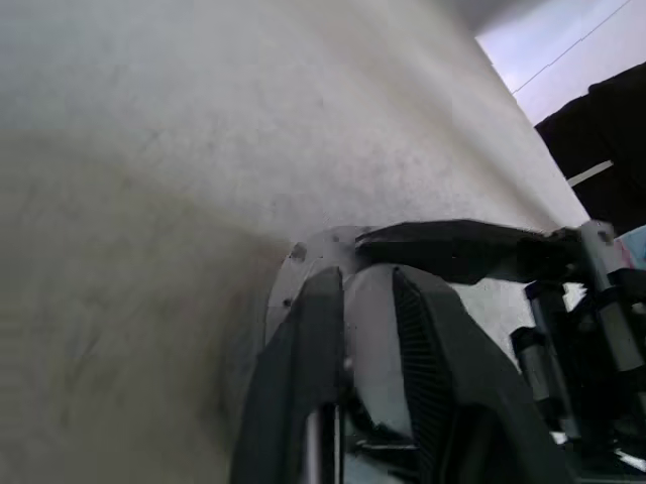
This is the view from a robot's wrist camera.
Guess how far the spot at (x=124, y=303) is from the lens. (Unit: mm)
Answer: 103
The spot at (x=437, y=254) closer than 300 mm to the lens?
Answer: Yes.
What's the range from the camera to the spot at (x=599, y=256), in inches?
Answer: 5.7
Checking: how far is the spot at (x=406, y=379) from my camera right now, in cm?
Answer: 8.0
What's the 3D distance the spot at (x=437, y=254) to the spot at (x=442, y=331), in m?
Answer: 0.073
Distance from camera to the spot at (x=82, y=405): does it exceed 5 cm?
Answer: Yes.
